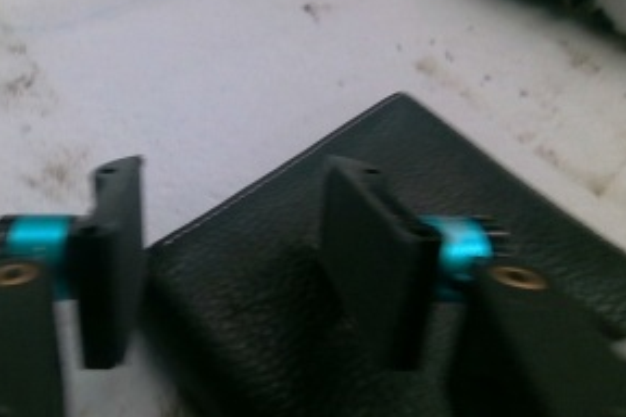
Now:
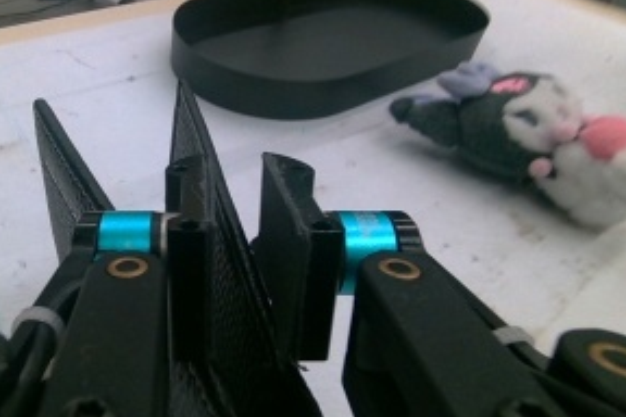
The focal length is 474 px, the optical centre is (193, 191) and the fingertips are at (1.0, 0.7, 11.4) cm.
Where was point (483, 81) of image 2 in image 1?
out of view
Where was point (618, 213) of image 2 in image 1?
out of view
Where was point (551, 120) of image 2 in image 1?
out of view
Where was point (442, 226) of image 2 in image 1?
[480, 55]
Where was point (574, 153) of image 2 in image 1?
out of view
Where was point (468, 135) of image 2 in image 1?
out of view
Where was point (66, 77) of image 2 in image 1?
out of view
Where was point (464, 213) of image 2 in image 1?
[504, 41]
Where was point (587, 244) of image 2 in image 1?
out of view
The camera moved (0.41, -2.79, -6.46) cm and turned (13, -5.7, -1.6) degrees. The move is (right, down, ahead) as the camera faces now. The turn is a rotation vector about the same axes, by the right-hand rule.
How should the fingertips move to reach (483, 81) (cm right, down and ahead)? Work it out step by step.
In image 1: out of view, so can't triangulate
Depth by eye ≈ 27.4 cm
Right of the camera = (x − centre x) × depth / focal length = (483 − 193) × 27.4 / 474 = 16.8 cm
Down from the camera = (y − centre y) × depth / focal length = (81 − 191) × 27.4 / 474 = -6.4 cm
From the fingertips = (right, down, depth) − fingertips = (16.8, -6.4, 27.4) − (1.0, 0.7, 11.4) = (15.8, -7.1, 16.0) cm
Between the fingers? no
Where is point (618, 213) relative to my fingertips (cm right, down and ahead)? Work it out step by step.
In image 1: out of view, so can't triangulate
Depth by eye ≈ 23.7 cm
Right of the camera ≈ 21.5 cm
Down from the camera ≈ 1.1 cm
From the fingertips = (right, down, depth) − fingertips = (21.5, 1.1, 23.7) − (1.0, 0.7, 11.4) = (20.5, 0.4, 12.3) cm
Between the fingers? no
